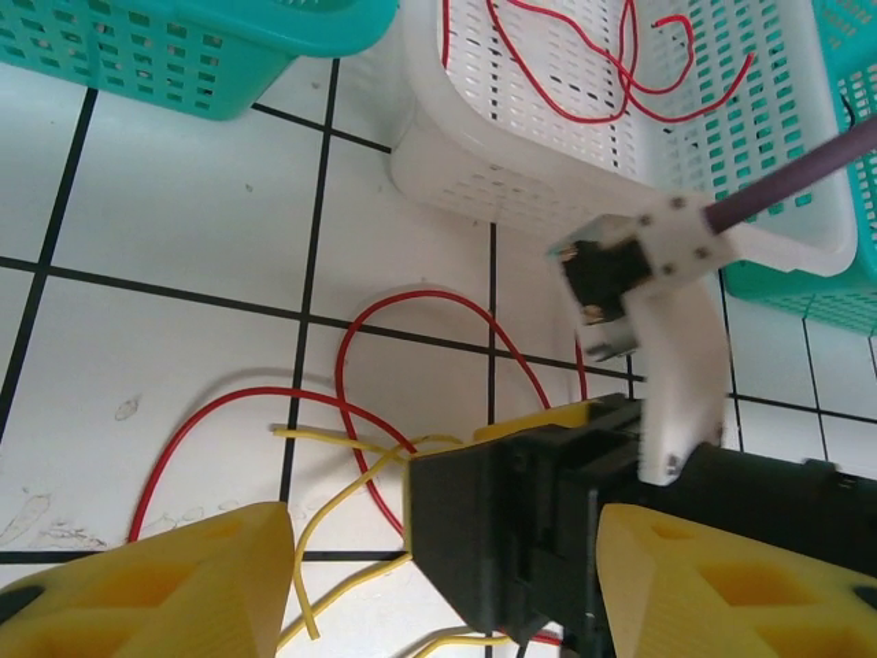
the teal basket located at (x=180, y=56) offset from gripper (L/R):
Left by 91 mm
the white basket located at (x=548, y=180) distance along gripper axis:
126 mm
the white basket located at (x=548, y=180) lateral displacement:
Right by 38 mm
